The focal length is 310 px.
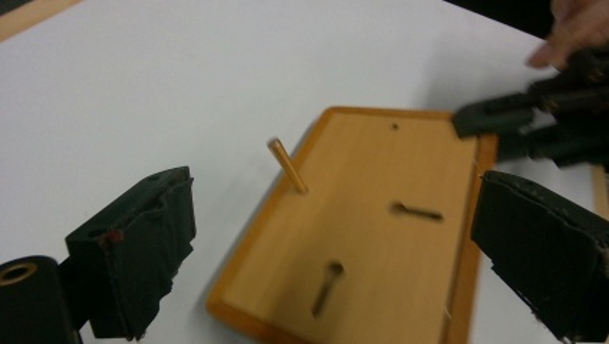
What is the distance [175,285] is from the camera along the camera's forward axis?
17.8 cm

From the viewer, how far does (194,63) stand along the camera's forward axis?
0.908ft

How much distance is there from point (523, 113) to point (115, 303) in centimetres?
21.2

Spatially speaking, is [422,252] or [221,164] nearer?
[422,252]

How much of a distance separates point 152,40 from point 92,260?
11.17 inches

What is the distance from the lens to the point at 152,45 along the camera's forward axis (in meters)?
0.28

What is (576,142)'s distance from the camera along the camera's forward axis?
7.54 inches

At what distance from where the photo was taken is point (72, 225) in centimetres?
18.7

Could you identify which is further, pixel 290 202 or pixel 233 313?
pixel 290 202

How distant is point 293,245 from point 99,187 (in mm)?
136

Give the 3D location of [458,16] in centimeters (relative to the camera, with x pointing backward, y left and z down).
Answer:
(-39.5, -19.7, -19.9)

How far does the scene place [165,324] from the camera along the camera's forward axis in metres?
0.17

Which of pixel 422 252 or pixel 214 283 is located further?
pixel 214 283

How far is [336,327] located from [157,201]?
101 millimetres

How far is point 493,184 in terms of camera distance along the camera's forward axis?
8.3 cm

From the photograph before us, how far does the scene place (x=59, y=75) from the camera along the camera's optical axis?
24.7 cm

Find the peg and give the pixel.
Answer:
[287,166]

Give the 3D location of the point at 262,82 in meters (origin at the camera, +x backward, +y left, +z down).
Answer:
(-0.278, 0.038, -0.080)
